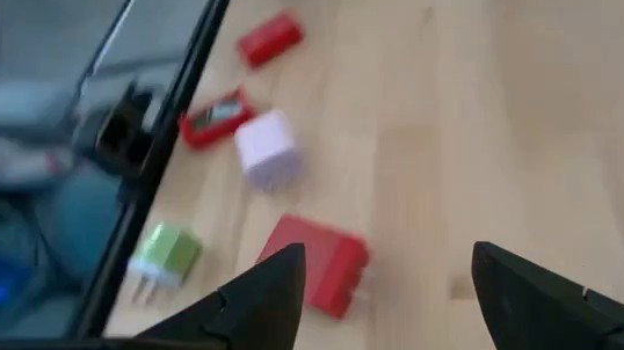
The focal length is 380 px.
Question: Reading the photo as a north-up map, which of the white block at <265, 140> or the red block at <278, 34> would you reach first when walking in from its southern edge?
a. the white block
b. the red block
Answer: a

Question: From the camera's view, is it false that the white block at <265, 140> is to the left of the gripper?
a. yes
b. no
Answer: b

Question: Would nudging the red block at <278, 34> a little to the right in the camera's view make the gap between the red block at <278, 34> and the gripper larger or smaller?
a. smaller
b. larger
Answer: a

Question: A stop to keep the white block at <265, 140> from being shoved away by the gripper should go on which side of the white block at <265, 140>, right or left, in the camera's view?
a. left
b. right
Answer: a

